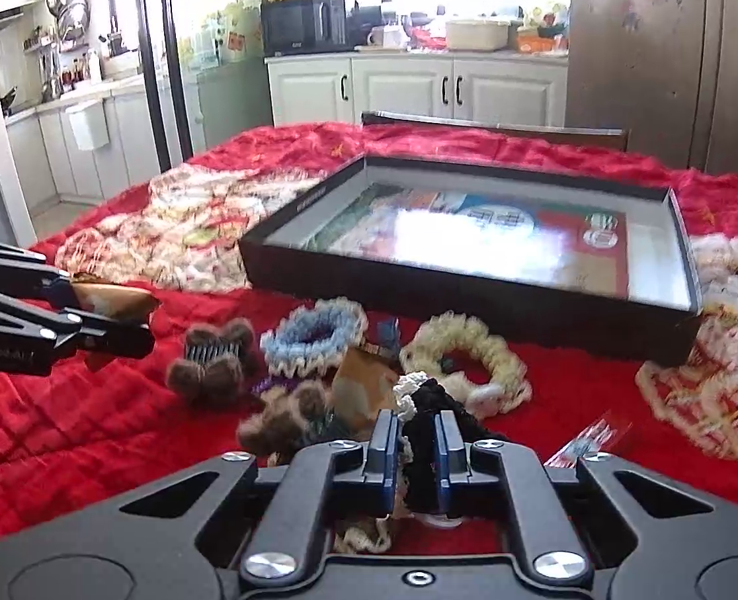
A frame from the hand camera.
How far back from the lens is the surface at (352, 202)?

48.5 centimetres

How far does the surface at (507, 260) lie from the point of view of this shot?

36.8 centimetres

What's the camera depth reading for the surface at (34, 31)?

282.3 centimetres

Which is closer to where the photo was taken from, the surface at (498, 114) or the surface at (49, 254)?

The surface at (49, 254)

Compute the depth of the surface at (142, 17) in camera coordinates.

152.5 centimetres

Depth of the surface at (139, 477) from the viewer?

22.3 centimetres

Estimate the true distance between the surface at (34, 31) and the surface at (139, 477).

430.2 centimetres

